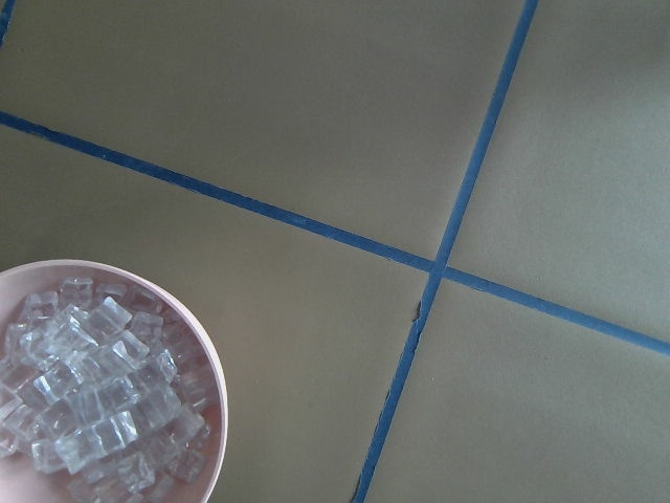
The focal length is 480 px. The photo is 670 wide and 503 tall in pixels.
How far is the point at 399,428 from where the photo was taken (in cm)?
40.0

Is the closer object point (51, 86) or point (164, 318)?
point (164, 318)

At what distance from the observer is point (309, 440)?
15.69 inches

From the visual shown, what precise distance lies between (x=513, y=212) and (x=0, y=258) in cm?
42.3

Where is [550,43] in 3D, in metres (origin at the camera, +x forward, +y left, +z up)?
(0.404, -0.179, 0.173)

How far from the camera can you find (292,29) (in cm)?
40.0

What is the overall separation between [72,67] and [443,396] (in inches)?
16.07

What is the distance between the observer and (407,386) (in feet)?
1.314

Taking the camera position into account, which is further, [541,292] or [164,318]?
[541,292]

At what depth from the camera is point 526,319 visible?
15.85 inches

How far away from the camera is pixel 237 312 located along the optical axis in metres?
0.398

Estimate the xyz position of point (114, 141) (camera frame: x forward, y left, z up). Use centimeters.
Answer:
(39.7, 18.2, 8.8)

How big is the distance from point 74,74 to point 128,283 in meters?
0.188

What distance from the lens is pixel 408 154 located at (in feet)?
1.316

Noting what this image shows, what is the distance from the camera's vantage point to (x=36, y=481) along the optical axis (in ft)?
1.148

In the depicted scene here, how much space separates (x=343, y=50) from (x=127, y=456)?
350 millimetres

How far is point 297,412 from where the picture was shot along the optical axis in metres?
0.399

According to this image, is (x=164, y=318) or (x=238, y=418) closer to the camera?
(x=164, y=318)

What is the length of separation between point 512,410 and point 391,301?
136 millimetres

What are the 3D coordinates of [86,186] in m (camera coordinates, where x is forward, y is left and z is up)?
(0.396, 0.205, 0.052)

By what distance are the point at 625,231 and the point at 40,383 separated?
1.520ft
